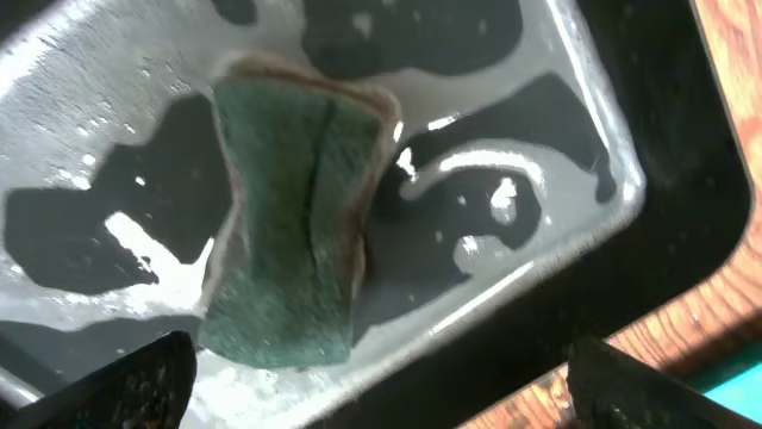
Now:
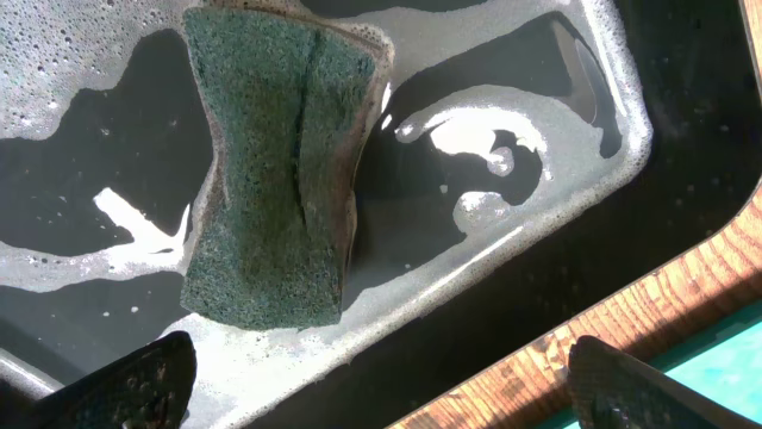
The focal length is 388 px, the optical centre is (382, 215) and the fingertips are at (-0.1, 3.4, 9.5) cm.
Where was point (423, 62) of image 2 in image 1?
[429, 119]
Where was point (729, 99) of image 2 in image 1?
[711, 156]
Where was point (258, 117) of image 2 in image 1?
[276, 175]
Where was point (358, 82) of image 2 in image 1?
[367, 142]
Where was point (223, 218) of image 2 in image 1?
[241, 264]
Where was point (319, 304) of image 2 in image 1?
[328, 344]
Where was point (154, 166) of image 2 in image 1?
[179, 211]
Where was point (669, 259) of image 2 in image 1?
[670, 297]
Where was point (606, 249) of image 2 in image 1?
[604, 292]
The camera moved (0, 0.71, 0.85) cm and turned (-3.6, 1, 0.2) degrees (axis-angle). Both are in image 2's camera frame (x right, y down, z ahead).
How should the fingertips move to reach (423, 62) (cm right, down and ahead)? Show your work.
Same point in image 1: (429, 119)
Lens distortion: small
Corrected for the turn = (429, 119) rotated by (3.6, -1, -0.2) degrees = (423, 93)
Shift in y = 93 - 62 = 31 px
Pixels from centre = 93 - 215 = -122 px
Depth = (focal length * move down - pixels from centre * move ahead) / shift = (388 * 0.71 - (-122) * 0.85) / 31 = (275.48 - (-103.7)) / 31 = 379.18 / 31 = 12.2 cm
Right of the camera = (x - centre x) * depth / focal length = (423 - 382) * 12.2 / 388 = 1.3 cm
Down from the camera = (y - centre y) * depth / focal length = (62 - 215) * 12.2 / 388 = -4.8 cm
From the fingertips = (right, down, depth) - fingertips = (1.3, -4.8, 12.2) - (-0.1, 3.4, 9.5) = (1.4, -8.2, 2.7) cm
Would closing now pinch that exact spot? no
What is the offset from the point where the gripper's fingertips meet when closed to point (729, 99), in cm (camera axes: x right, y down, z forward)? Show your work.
Same point in image 1: (711, 156)
Lens distortion: small
Corrected for the turn = (711, 156) rotated by (3.6, -1, -0.2) degrees = (703, 131)
Shift in y = 131 - 99 = 32 px
Pixels from centre = 131 - 215 = -84 px
Depth = (focal length * move down - pixels from centre * move ahead) / shift = (388 * 0.71 - (-84) * 0.85) / 32 = (275.48 - (-71.4)) / 32 = 346.88 / 32 = 10.8 cm
Right of the camera ≈ 9.8 cm
Down from the camera ≈ -3.3 cm
From the fingertips = (right, down, depth) - fingertips = (9.8, -3.3, 10.8) - (-0.1, 3.4, 9.5) = (9.9, -6.7, 1.3) cm
Would closing now pinch that exact spot? no
